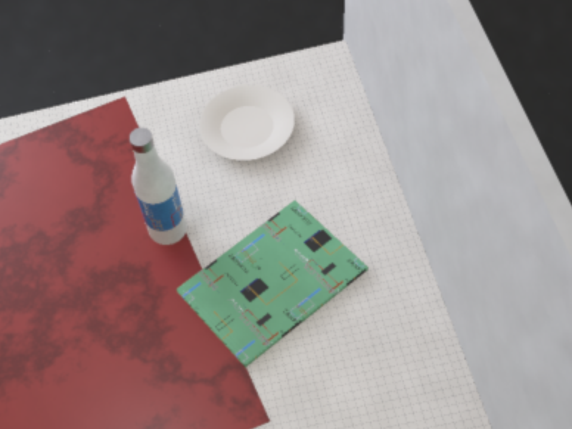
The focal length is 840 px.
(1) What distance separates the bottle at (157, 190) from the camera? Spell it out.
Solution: One hundred fifteen centimetres
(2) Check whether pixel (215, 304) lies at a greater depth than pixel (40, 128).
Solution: No
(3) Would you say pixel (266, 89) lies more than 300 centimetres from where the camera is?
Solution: No
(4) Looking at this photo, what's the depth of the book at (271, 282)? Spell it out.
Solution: One hundred twenty-two centimetres
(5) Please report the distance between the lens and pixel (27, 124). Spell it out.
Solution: One hundred forty-one centimetres
